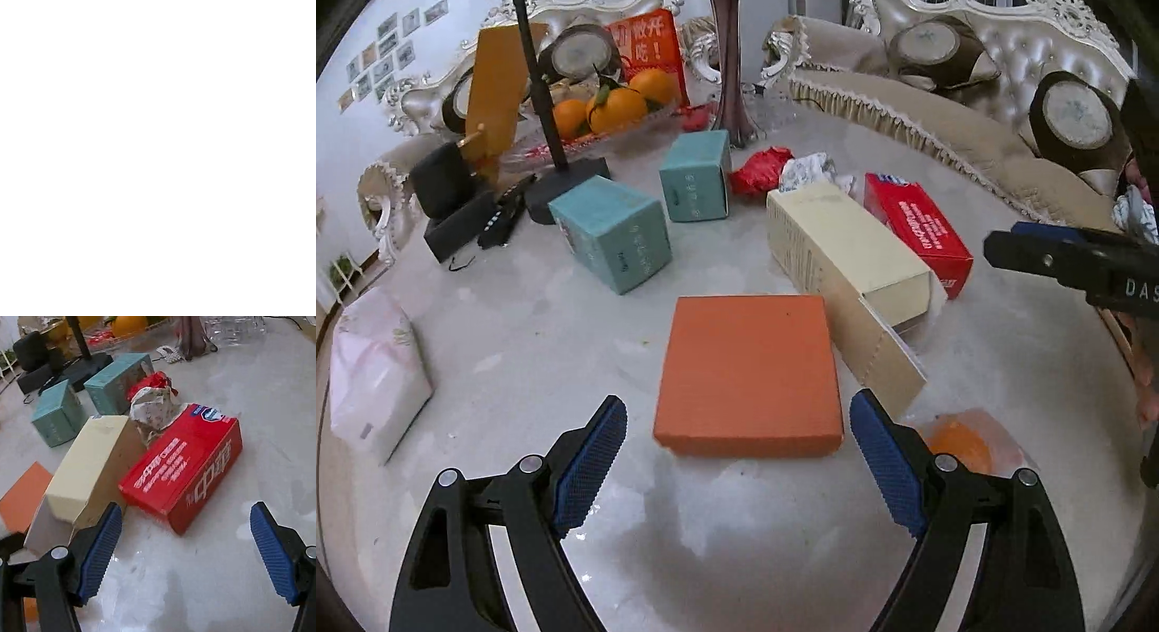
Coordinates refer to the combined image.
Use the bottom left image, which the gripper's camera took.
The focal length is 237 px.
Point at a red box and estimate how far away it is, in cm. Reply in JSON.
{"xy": [184, 467], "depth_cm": 16.5}
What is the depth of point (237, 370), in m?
0.319
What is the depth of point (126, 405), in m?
0.294
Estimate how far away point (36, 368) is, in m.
0.436
